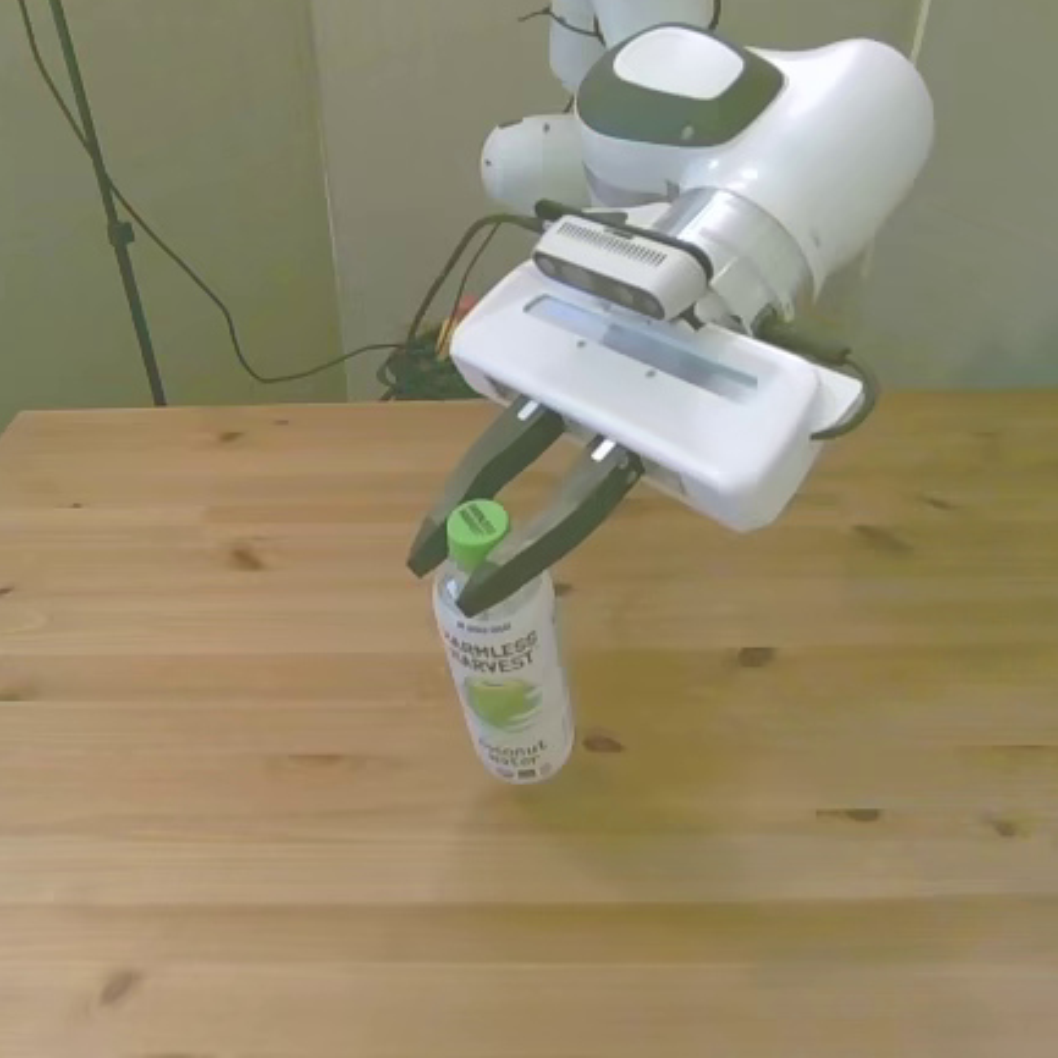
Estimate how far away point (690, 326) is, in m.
0.444
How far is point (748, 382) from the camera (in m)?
0.416
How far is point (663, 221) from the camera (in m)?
0.463
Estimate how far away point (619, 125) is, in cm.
49.1
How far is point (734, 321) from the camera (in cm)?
43.6
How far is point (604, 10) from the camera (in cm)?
65.6
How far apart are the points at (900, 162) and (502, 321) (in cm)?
20.7
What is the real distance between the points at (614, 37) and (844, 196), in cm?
28.0
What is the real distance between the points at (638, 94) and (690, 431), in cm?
18.6
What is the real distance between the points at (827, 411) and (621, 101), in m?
0.197
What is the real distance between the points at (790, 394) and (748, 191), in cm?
11.1
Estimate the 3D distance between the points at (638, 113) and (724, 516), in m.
0.216
